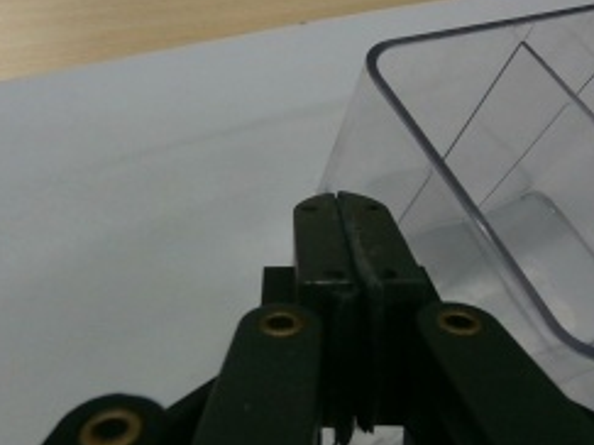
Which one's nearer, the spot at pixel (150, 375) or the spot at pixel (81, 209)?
spot at pixel (150, 375)

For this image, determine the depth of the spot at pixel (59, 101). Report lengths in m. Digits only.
0.202

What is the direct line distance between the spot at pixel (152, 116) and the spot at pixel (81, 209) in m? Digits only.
0.049

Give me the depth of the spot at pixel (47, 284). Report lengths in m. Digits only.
0.164

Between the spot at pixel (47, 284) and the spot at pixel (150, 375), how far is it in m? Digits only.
0.043

